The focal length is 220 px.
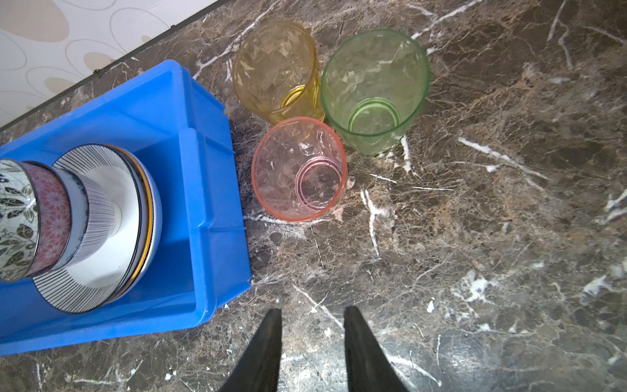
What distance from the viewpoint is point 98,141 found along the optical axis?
0.993 feet

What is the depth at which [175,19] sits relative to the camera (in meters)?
0.39

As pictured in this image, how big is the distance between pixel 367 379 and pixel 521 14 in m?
0.35

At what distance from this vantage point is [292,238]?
0.27m

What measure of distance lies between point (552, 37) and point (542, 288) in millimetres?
233

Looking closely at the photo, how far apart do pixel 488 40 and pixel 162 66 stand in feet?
1.14

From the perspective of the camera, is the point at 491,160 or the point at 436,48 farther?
the point at 436,48

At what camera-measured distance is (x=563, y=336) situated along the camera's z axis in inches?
7.71

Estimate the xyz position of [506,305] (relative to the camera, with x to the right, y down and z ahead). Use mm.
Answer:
(184, 100, 209)

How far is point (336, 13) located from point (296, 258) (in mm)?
304

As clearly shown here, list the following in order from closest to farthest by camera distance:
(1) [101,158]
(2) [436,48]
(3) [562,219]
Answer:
1. (3) [562,219]
2. (2) [436,48]
3. (1) [101,158]

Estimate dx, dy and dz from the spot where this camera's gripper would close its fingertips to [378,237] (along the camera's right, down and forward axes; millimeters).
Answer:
(74, -5, 152)

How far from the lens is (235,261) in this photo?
24.7cm

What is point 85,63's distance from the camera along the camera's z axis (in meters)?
0.42

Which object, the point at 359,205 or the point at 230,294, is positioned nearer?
the point at 230,294

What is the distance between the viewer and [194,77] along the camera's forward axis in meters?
0.34

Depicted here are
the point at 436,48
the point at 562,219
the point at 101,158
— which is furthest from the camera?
the point at 101,158

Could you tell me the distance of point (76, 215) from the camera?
23.3cm

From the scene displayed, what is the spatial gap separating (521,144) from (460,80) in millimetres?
86

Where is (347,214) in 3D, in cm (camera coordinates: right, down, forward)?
(4.0, 2.3, 25.8)

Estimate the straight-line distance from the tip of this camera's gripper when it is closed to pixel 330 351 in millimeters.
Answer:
193

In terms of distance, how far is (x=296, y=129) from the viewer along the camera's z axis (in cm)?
20.2

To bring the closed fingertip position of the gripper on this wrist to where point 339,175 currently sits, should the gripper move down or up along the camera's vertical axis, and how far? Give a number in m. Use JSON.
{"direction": "up", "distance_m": 0.071}

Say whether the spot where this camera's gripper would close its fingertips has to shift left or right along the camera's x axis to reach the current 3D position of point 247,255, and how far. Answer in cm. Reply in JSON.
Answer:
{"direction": "left", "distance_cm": 8.2}

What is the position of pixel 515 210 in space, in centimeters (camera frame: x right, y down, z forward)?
(19.8, 1.5, 21.5)

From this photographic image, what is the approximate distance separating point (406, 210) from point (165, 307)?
0.27 metres

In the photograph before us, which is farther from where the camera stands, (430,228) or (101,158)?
(101,158)
